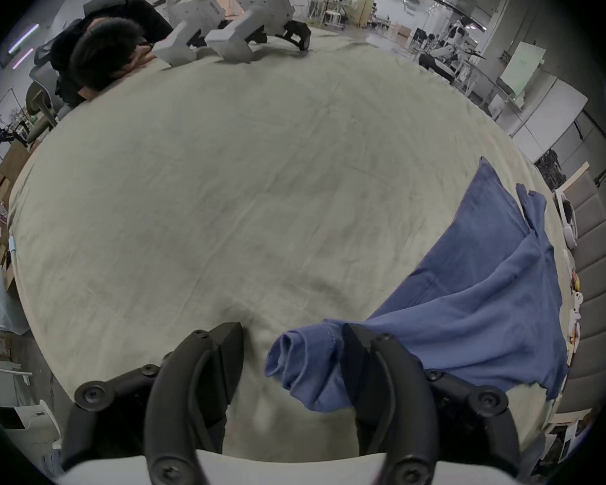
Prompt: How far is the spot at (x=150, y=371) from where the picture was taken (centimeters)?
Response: about 5.7 cm

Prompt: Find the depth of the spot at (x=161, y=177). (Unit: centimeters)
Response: about 13.4 cm

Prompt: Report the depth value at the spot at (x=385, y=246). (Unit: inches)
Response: about 5.5 in

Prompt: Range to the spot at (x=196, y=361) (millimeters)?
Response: about 65 mm

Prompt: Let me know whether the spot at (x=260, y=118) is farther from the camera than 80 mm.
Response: yes

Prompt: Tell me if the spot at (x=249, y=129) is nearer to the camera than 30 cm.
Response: yes

